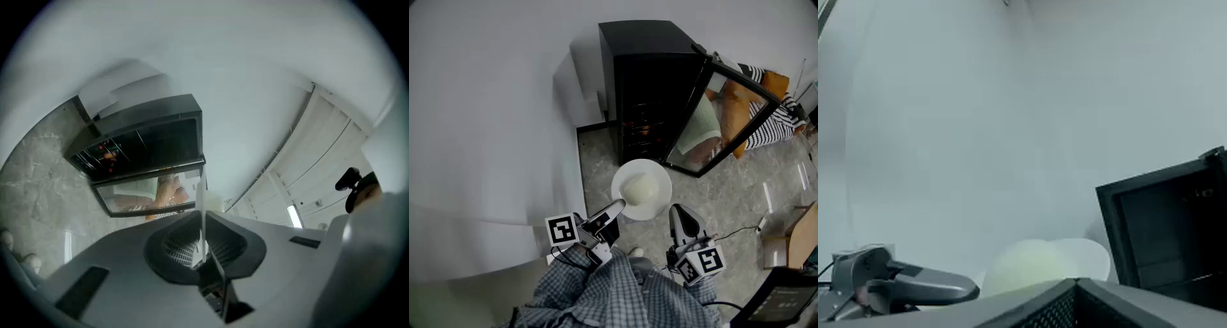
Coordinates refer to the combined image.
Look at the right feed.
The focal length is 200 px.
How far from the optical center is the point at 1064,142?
43.85 inches

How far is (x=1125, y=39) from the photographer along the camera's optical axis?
1044 millimetres

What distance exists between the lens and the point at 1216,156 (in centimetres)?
35.0

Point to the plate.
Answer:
(1084, 252)

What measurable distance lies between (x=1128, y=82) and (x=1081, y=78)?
0.937 ft

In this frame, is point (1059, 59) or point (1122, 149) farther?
point (1059, 59)

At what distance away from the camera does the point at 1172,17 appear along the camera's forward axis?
906 mm

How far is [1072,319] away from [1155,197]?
792 mm

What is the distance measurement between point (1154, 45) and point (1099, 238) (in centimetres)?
118.7

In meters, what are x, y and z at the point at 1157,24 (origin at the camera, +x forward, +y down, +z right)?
(0.949, -0.927, 0.789)

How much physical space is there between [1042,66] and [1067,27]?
360mm

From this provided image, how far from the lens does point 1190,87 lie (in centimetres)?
81.1

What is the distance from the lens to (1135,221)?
712mm

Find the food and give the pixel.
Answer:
[1018, 262]

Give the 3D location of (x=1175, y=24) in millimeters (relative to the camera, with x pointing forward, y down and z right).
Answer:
(893, -929, 885)

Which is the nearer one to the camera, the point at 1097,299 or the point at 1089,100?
the point at 1097,299

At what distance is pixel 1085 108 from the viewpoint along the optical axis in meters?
1.091

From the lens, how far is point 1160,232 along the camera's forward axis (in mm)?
651
